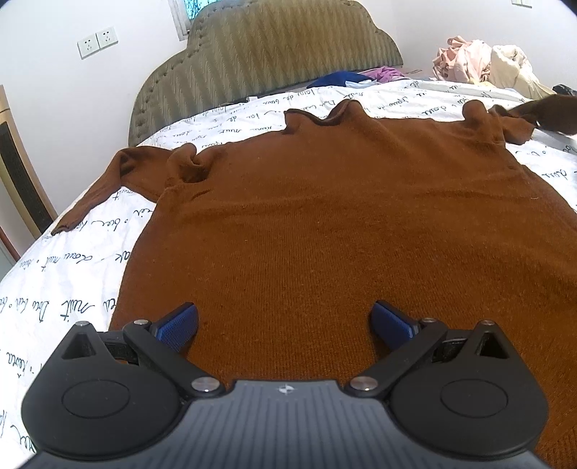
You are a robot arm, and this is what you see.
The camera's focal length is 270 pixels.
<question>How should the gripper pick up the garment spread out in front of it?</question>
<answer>Pinch a fold of the fabric gently and lift slowly so it doesn't snag or stretch.</answer>
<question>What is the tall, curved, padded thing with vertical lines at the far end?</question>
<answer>It is the headboard of a bed.</answer>
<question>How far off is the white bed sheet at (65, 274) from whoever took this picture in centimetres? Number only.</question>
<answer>22.7</answer>
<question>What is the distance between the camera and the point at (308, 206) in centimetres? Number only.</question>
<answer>22.8</answer>
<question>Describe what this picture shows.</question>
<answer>A black gripper with blue inner pads faces a brown long-sleeved top spread out on a bed with a white patterned sheet, with some other fabric items lying farther back.</answer>
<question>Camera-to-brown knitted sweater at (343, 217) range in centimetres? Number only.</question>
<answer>20.8</answer>
